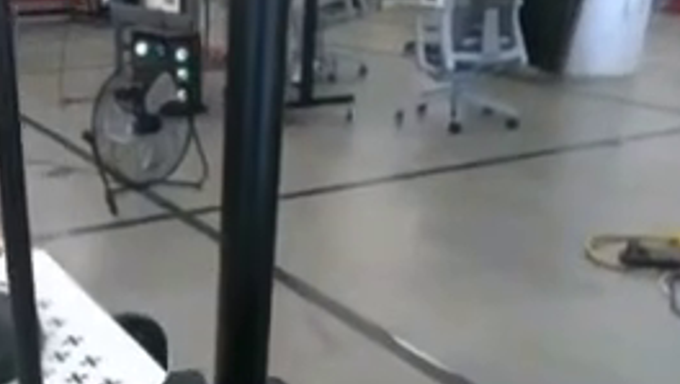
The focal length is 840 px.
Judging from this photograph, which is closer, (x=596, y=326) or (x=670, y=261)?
(x=596, y=326)

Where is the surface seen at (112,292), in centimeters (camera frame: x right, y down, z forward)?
(-72.9, 32.0, 260.3)

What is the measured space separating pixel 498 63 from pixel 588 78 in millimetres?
1285

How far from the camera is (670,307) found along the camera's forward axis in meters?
2.80

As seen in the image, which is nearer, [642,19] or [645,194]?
[645,194]

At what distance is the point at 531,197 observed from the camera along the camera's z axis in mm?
3774

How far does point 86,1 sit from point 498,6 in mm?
2579

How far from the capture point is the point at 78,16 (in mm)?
5505

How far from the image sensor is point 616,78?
5.92m

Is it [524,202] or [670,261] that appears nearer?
[670,261]

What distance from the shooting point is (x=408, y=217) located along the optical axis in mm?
3440

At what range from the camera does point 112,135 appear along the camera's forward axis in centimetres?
342.5

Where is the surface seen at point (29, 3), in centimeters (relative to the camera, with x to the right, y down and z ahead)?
(-204.2, -125.8, 536.4)

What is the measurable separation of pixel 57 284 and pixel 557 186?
374.0cm

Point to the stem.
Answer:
[243, 240]

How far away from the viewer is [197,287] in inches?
105.41

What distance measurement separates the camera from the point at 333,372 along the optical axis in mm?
2251

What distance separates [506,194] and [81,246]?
1806mm
